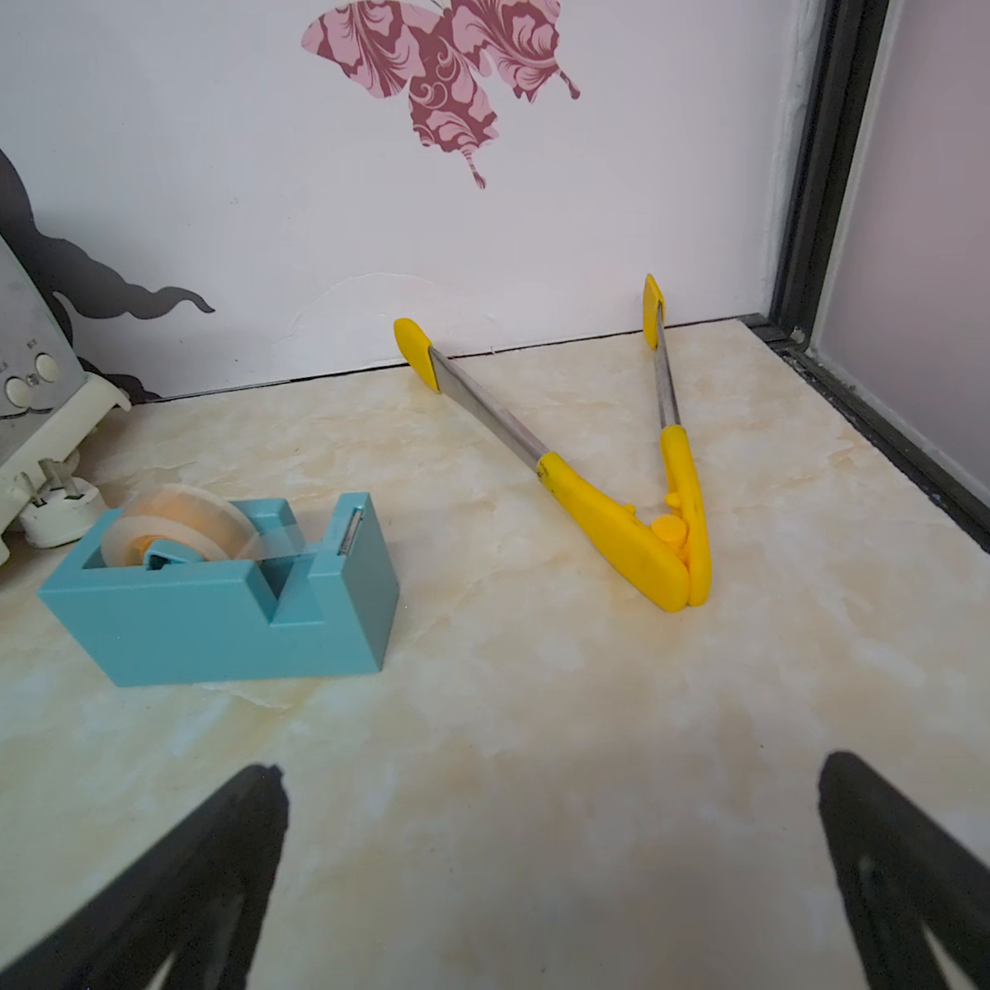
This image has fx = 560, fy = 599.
- What lateral offset do the fingertips have to make up to be aligned with the blue tape dispenser near x=223, y=591?
- 12.5 cm left.
- How much approach distance remains between the fingertips and the blue tape dispenser near x=223, y=591?
- 10.5 cm.
